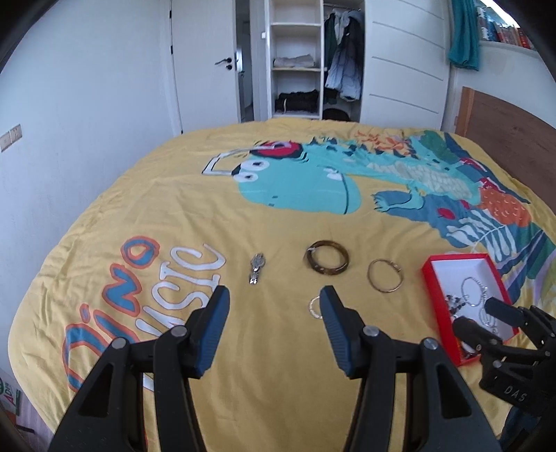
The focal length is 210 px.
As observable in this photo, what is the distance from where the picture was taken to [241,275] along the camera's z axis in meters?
0.349

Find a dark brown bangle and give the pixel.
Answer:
[326,262]

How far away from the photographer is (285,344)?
26.0 centimetres

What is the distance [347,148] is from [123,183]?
89.1 cm

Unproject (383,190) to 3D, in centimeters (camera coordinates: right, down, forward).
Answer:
(29.9, -12.3, 52.9)

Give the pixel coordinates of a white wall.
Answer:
(70, 138)

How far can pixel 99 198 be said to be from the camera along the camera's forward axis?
603 mm

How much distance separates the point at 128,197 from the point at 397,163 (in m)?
0.931

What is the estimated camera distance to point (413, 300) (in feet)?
0.963

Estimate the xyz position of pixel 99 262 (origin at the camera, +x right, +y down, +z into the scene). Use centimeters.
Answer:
(-39.1, 6.3, 35.5)

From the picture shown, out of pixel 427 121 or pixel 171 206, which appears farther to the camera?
pixel 427 121

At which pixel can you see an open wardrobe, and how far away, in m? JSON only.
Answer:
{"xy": [298, 62], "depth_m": 1.184}

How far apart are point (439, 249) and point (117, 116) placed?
2.049 m

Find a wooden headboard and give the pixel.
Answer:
(503, 125)

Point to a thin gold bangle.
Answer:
[385,275]

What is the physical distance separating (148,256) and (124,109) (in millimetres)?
1699

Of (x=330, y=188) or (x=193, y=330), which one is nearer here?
(x=193, y=330)

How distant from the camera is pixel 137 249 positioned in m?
0.381

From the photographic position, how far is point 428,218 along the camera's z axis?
0.435m

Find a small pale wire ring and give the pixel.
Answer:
(314, 307)

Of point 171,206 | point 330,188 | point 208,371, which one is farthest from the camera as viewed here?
point 330,188

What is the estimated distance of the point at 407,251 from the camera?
0.369 metres

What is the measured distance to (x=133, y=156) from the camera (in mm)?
1479
